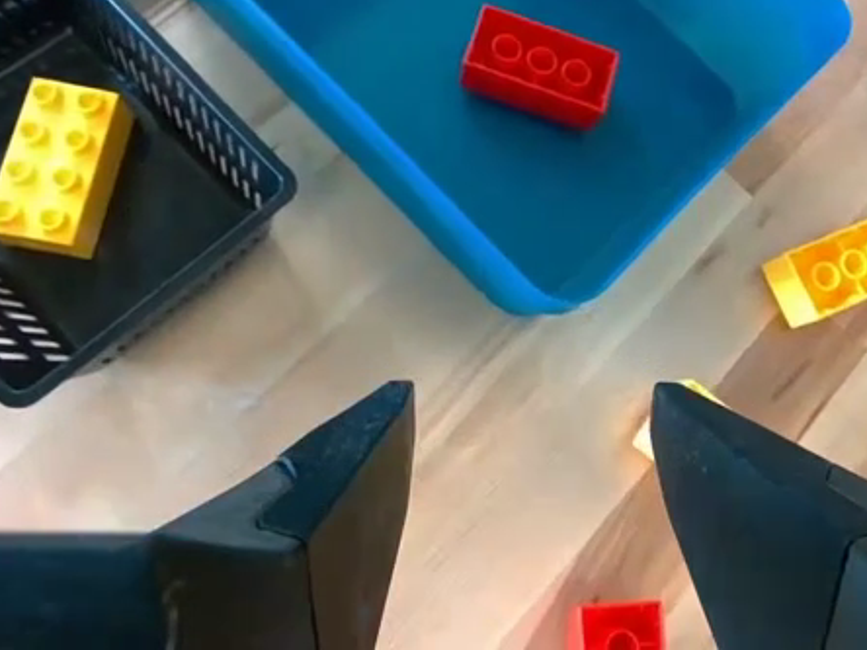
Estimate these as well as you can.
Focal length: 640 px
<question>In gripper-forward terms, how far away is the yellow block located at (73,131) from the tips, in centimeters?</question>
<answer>It's 15.0 cm.</answer>
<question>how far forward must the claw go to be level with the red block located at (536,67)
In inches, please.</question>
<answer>Still 8.3 in.</answer>
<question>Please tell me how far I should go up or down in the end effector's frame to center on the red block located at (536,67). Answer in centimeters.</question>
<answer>The gripper should go 5.9 cm up.</answer>
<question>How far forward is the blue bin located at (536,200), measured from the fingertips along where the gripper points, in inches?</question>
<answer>Looks like 7.5 in.</answer>
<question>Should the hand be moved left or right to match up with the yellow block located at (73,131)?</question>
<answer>My answer: left.</answer>
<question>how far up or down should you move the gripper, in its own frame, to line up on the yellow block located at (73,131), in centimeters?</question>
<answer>It's 3.6 cm up.</answer>
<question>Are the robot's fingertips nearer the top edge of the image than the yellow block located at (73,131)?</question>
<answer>No.</answer>
